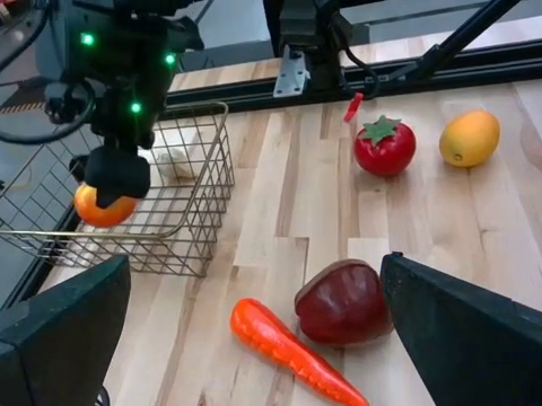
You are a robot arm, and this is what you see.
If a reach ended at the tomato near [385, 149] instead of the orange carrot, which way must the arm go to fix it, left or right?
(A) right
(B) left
B
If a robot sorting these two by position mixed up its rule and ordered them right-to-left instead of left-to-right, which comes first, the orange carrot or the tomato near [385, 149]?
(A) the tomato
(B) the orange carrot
A
